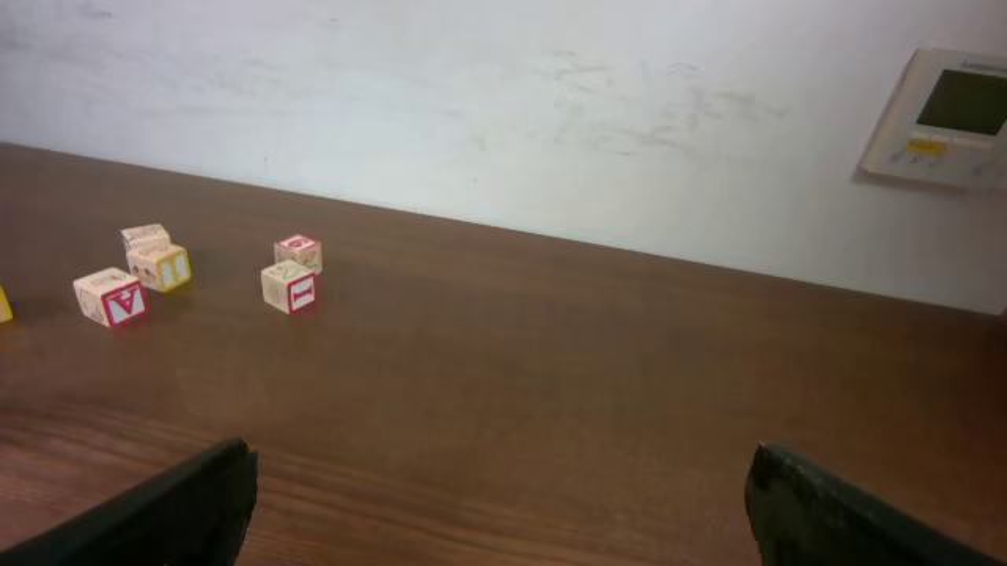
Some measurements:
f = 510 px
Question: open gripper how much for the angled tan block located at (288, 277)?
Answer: The angled tan block located at (288, 277) is approximately 4 centimeters in width.

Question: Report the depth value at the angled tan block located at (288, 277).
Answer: The camera sees the angled tan block located at (288, 277) at a depth of 41 centimeters.

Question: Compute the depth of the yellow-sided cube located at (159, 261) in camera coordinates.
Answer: The range from the camera to the yellow-sided cube located at (159, 261) is 41 centimeters.

